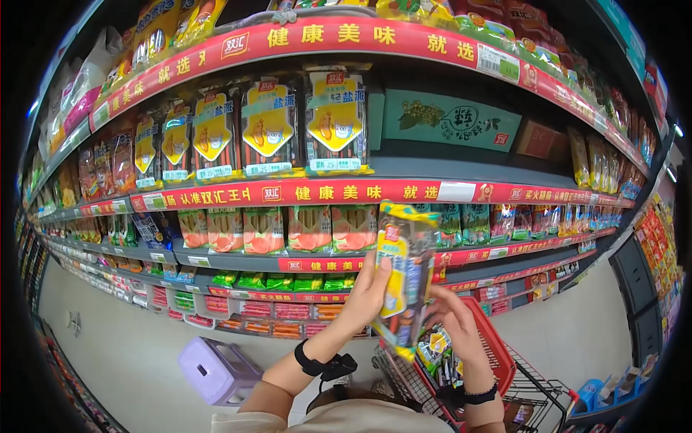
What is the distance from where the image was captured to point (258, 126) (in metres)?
0.323

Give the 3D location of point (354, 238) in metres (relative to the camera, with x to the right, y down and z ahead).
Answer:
(0.001, 0.054, 0.542)

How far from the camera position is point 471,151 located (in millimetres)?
495

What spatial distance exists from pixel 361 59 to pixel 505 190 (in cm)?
37.8

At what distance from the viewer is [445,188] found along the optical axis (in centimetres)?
38.0

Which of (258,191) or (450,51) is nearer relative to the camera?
(450,51)

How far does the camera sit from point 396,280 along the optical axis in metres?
0.272

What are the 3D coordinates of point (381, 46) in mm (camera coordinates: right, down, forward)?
(31, -192, 197)

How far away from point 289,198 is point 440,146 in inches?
14.52

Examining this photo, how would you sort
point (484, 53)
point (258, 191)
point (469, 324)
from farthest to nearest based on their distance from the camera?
point (258, 191), point (469, 324), point (484, 53)

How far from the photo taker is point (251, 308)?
904mm

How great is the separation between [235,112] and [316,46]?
0.720ft

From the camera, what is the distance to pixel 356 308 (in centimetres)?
27.6

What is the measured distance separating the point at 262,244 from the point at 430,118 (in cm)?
49.3

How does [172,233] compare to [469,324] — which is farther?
[172,233]

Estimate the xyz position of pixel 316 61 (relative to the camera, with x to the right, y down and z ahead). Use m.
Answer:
(-0.061, -0.252, 0.292)

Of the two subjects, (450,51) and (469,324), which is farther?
(469,324)

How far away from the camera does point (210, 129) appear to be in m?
0.314

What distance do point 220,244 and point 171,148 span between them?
11.36 inches

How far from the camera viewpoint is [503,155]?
49.2 cm

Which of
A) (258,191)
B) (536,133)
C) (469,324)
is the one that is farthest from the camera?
(536,133)

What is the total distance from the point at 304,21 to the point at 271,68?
158mm

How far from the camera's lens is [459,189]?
0.382 meters
